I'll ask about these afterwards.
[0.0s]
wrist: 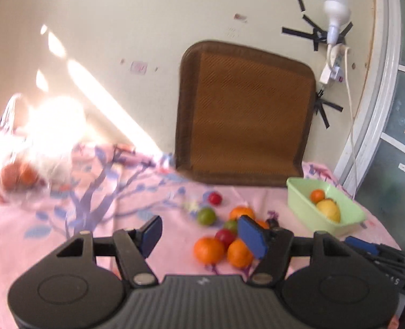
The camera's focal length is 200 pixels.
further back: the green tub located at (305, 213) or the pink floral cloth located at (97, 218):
the green tub
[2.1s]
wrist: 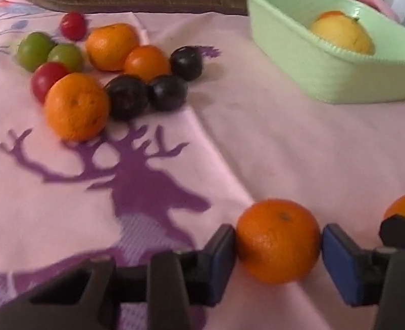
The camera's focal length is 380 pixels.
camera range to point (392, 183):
23 cm
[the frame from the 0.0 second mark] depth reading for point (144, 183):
38 cm
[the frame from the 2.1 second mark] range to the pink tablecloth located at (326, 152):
24 cm
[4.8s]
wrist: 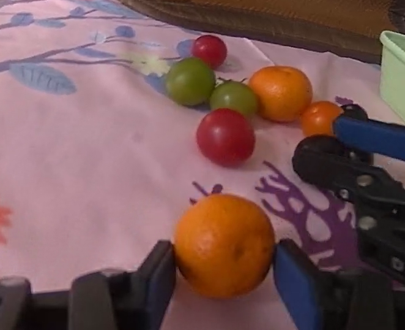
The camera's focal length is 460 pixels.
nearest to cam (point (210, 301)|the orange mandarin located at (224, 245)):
the orange mandarin located at (224, 245)
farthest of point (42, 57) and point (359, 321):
point (42, 57)
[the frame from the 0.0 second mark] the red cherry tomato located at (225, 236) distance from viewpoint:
26 cm
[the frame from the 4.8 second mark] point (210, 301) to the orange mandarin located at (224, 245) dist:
4 cm
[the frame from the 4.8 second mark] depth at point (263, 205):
22 cm
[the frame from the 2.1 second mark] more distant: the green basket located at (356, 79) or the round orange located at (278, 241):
the green basket
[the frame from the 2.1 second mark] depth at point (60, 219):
17 cm
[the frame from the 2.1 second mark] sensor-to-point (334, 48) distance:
24 cm
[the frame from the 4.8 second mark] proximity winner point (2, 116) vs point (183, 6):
point (2, 116)
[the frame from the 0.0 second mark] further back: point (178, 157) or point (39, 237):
point (178, 157)
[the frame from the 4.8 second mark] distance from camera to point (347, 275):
11 cm
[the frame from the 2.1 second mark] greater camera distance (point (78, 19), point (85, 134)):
point (78, 19)
